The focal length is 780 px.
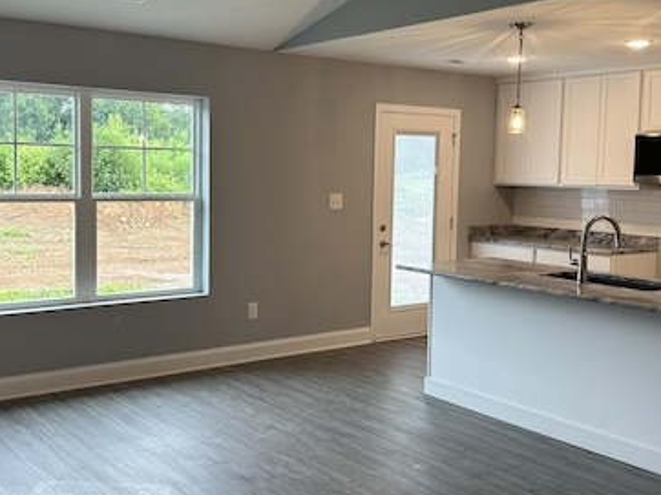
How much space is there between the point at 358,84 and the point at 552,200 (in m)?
2.19

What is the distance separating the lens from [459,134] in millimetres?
7031

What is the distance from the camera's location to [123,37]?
16.9 ft

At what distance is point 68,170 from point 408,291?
124 inches

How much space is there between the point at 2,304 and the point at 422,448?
2.77m

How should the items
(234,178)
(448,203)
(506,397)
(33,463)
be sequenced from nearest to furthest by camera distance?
(33,463), (506,397), (234,178), (448,203)

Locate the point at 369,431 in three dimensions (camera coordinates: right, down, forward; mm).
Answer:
(221, 1039, 4465)

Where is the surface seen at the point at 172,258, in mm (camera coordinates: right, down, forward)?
(-1147, 77, 5658)

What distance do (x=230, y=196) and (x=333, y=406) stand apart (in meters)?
1.77

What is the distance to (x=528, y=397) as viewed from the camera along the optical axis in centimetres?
459

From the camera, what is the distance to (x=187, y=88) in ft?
18.0

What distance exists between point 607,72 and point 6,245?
186 inches

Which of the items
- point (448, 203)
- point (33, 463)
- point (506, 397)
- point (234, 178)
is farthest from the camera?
point (448, 203)

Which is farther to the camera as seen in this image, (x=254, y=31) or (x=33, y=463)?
(x=254, y=31)

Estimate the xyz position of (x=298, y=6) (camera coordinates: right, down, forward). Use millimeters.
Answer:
(-211, -1589, 5080)

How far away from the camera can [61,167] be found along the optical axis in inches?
200

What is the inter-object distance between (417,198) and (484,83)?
4.30ft

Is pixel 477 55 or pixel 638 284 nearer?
pixel 638 284

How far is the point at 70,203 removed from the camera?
5.12 metres

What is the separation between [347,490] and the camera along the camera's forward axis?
3659mm

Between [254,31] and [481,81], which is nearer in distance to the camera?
[254,31]

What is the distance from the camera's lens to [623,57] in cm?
573

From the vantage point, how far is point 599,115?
640 cm
